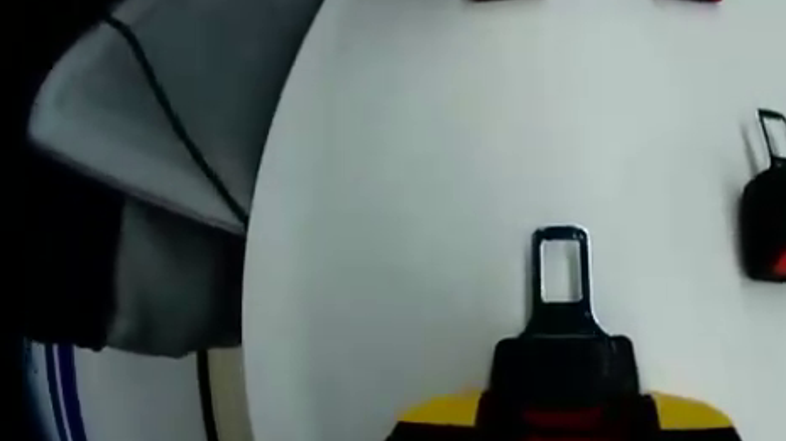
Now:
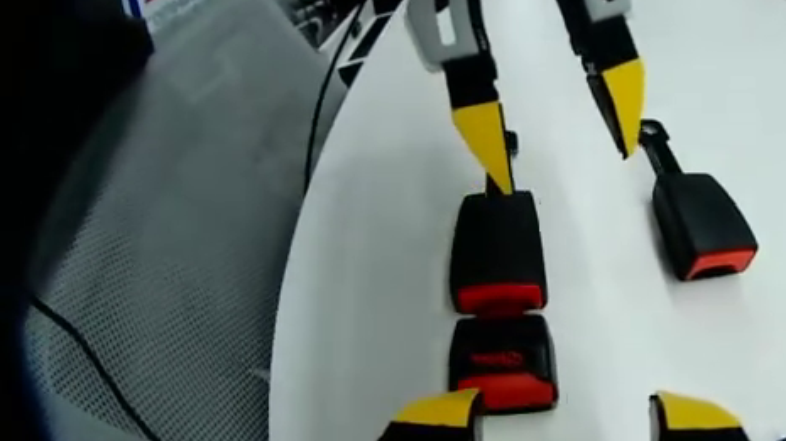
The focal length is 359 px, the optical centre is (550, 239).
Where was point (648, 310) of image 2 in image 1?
[632, 6]
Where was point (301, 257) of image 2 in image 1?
[334, 4]
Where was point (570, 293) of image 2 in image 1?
out of view
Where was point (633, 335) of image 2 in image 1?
[617, 18]
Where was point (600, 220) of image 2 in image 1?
out of view
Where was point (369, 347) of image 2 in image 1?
[386, 35]
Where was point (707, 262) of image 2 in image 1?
out of view
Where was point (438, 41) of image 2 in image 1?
moved
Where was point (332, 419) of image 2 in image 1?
[340, 90]
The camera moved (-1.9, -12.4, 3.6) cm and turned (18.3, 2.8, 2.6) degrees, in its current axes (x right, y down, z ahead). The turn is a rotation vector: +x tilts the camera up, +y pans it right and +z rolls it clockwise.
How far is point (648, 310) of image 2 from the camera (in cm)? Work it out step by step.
Match in image 1: (632, 6)
Lens distortion: too large to triangulate
Depth by eye: about 19.5 cm
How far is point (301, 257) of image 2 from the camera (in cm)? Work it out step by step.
Match in image 1: (334, 4)
Lens distortion: too large to triangulate
Depth by eye: about 20.9 cm
